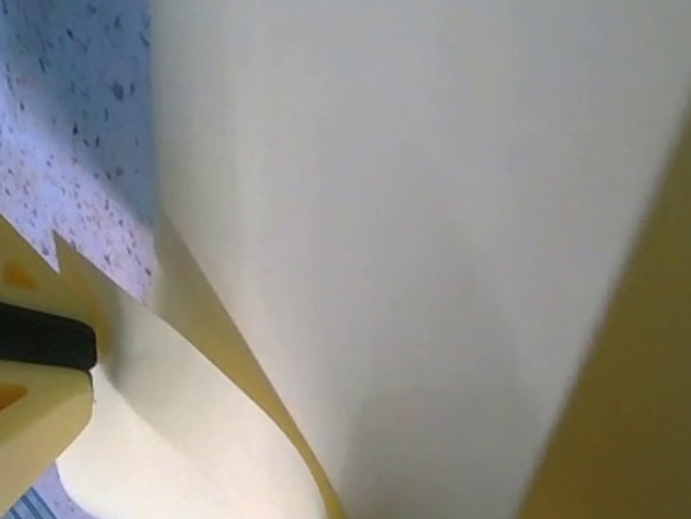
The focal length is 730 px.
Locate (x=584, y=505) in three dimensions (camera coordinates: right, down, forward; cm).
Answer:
(2.5, 2.5, 7.3)

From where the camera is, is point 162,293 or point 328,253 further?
point 162,293

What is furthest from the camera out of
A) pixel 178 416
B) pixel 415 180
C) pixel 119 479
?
pixel 119 479

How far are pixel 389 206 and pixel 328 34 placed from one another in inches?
0.80

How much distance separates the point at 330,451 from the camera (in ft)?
0.320

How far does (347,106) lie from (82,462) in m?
0.111

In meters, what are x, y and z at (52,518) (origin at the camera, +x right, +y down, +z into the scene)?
(-0.118, 0.104, 0.284)

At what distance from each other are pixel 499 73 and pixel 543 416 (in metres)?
0.033

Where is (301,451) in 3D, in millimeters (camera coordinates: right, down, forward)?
(-6, 28, 103)

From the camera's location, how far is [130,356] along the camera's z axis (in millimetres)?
132

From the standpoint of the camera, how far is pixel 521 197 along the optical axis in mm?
68

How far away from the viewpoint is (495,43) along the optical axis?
0.217 feet

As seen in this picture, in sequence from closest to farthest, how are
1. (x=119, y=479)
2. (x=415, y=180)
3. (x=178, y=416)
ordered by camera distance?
1. (x=415, y=180)
2. (x=178, y=416)
3. (x=119, y=479)

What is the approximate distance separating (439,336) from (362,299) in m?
0.013

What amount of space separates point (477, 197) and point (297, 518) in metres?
0.061

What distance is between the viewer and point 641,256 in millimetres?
61

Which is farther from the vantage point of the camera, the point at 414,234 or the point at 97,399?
the point at 97,399

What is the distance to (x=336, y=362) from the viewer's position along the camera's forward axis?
0.312 feet

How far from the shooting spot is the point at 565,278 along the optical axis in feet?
0.216

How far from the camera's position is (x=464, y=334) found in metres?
0.077

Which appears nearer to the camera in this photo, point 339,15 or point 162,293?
point 339,15

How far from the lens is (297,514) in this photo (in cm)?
10.6
